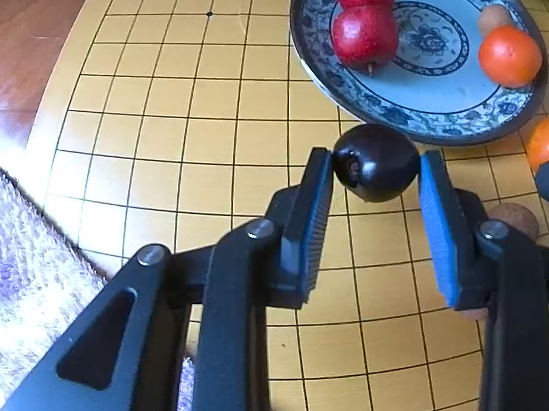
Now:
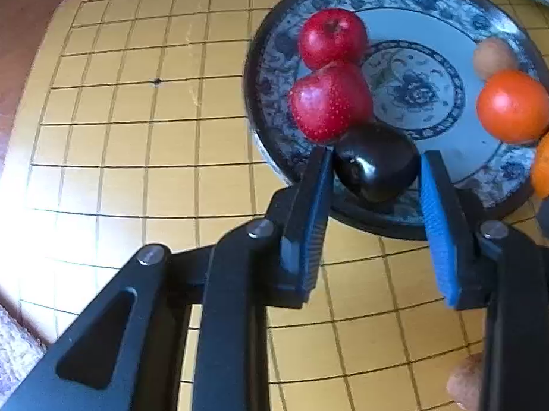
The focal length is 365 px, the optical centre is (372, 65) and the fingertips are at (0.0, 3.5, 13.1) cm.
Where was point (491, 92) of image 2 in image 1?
[491, 41]
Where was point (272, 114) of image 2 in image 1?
[311, 41]
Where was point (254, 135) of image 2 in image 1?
[296, 55]
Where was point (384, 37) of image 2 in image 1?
out of view
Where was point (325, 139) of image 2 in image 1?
[357, 63]
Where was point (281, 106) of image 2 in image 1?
[319, 37]
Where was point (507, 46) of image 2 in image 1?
[507, 13]
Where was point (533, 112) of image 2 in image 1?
[526, 58]
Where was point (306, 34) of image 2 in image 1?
out of view
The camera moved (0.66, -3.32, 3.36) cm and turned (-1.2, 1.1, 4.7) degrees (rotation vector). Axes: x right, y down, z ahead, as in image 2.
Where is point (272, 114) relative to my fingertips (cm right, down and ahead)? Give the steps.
In image 1: (311, 41)
Lens distortion: small
Without the rotation = (311, 41) rotated by (1.2, -1.1, -4.7) degrees = (302, 39)
Shift in y = 39 - 114 = -75 px
Pixels from centre = 39 - 65 = -26 px
Depth = (focal length * move down - pixels from centre * move ahead) / shift = (365 * (-3.32) - (-26) * 3.36) / (-75) = (-1211.8 - (-87.36)) / (-75) = -1124.44 / (-75) = 15.0 cm
Right of the camera ~ -4.2 cm
Down from the camera ~ 2.1 cm
From the fingertips = (right, down, depth) - fingertips = (-4.2, 2.1, 15.0) - (0.0, 3.5, 13.1) = (-4.2, -1.4, 1.9) cm
Between the fingers? no
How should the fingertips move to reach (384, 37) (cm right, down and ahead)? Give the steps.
In image 1: out of view, so can't triangulate
Estimated depth ~ 18.9 cm
Right of the camera = (x - centre x) * depth / focal length = (384 - 372) * 18.9 / 365 = 0.6 cm
Down from the camera = (y - centre y) * depth / focal length = (37 - 65) * 18.9 / 365 = -1.4 cm
From the fingertips = (right, down, depth) - fingertips = (0.6, -1.4, 18.9) - (0.0, 3.5, 13.1) = (0.6, -4.9, 5.8) cm
Between the fingers? no
